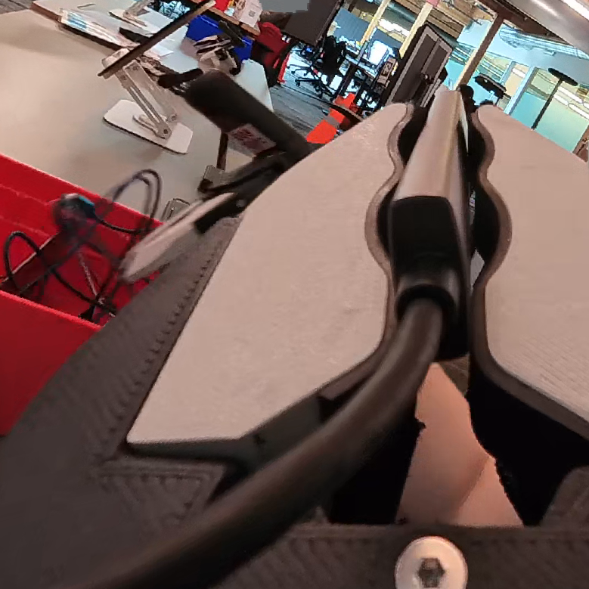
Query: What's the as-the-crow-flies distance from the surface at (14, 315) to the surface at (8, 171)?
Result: 21.6 centimetres.
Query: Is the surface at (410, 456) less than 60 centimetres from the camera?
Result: Yes.
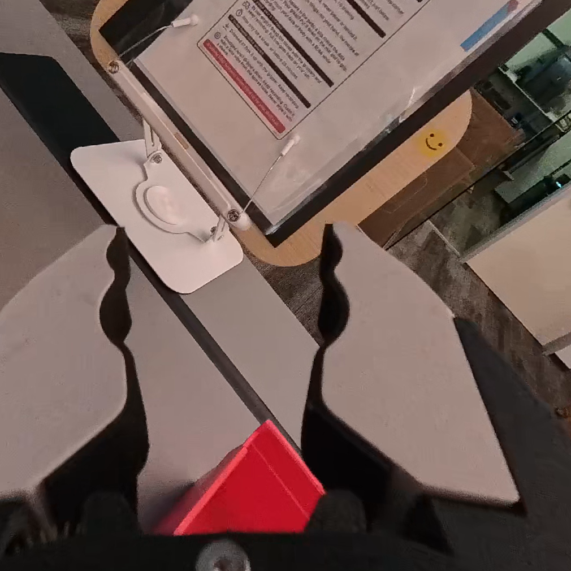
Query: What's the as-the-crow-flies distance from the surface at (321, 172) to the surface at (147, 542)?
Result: 38.9 centimetres.
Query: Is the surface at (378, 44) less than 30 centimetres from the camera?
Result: No.
